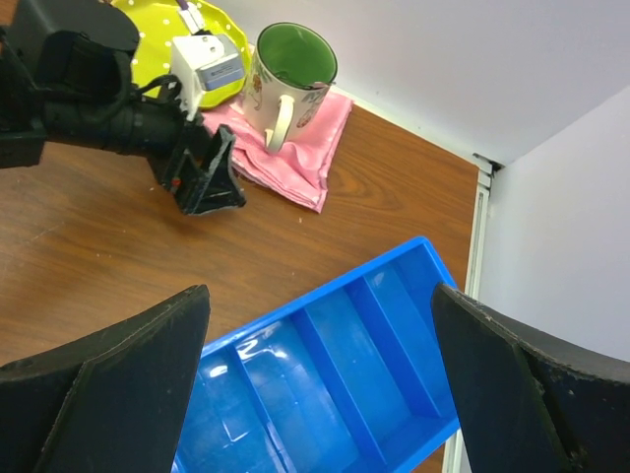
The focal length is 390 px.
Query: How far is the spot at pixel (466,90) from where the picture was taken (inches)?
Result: 23.1 inches
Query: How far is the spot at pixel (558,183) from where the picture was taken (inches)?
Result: 22.2 inches
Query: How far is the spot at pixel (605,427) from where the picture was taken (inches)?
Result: 2.3 inches
